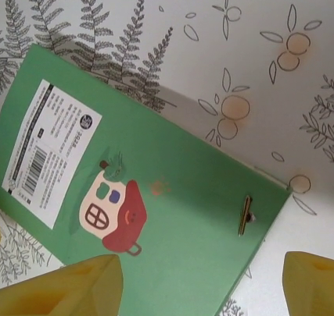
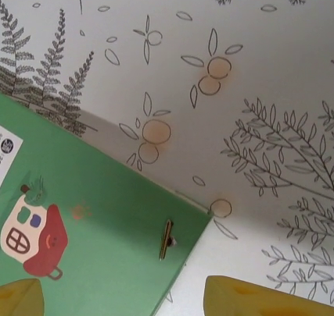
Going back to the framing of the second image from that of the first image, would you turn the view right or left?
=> Right.
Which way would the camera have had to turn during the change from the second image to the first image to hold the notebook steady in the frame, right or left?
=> Right.
